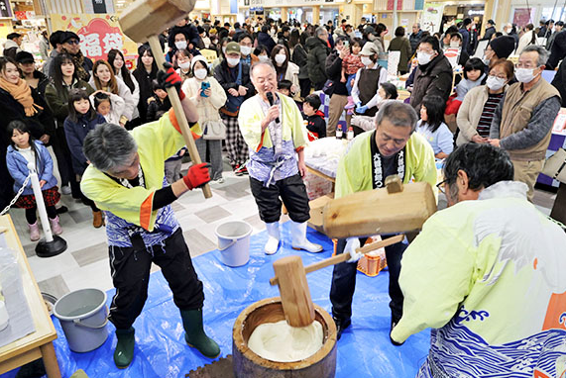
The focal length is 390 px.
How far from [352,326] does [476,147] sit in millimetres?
1875

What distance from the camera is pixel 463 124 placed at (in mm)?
4148

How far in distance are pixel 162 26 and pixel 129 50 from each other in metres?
5.93

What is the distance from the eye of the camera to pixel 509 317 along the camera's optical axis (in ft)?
3.93

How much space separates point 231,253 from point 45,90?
9.81 ft

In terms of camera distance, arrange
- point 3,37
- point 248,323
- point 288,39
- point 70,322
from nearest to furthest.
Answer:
1. point 248,323
2. point 70,322
3. point 288,39
4. point 3,37

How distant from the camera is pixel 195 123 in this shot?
2.33 m

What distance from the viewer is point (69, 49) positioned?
16.4 ft

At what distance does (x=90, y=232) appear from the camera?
4.22m

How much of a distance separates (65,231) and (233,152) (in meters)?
2.50

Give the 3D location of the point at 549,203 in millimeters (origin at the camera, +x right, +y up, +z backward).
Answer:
(3237, -174, -4633)

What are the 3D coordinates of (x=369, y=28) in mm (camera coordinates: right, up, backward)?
(2276, 4253, -10106)

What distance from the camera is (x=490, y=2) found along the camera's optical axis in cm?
1803

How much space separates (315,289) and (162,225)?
4.95 feet

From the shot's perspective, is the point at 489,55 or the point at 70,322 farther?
the point at 489,55

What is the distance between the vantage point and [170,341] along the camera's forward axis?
2735 millimetres

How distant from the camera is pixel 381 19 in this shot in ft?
46.1

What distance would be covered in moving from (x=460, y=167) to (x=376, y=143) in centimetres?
89

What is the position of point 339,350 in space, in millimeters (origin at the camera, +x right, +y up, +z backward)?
(384, -1099, -2643)

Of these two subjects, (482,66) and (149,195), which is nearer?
(149,195)

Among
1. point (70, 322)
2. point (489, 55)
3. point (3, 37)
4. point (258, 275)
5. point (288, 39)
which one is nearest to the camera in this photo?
point (70, 322)

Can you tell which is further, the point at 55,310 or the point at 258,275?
the point at 258,275

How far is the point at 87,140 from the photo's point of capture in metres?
1.92
